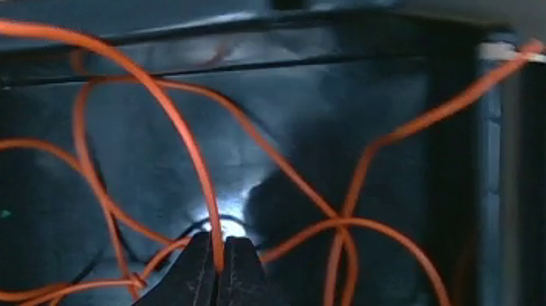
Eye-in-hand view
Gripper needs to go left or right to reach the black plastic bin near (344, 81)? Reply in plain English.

Relative to my fingers, the black plastic bin is on my right.

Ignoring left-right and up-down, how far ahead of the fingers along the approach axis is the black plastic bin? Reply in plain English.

Moving straight along its axis, the tool tip reaches the level of the black plastic bin after 4.1 centimetres.

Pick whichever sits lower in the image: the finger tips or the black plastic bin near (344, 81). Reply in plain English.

In the image, the finger tips appear lower than the black plastic bin near (344, 81).

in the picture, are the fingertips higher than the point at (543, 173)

No.

